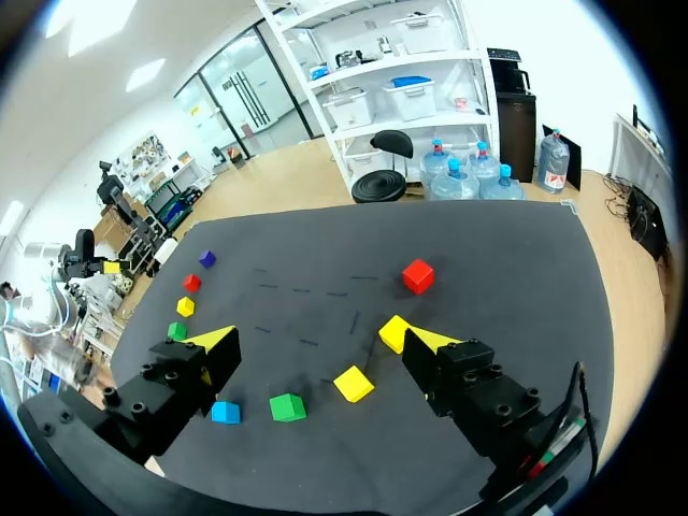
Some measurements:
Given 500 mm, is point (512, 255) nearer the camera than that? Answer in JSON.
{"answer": true}

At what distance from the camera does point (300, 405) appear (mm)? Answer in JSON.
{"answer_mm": 229}

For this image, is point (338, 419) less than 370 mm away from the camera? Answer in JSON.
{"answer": true}

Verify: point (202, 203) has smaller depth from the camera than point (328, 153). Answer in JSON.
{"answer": false}

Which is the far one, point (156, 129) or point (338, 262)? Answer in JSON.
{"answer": "point (156, 129)"}

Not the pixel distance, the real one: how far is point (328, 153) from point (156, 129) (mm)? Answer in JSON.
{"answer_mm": 3569}

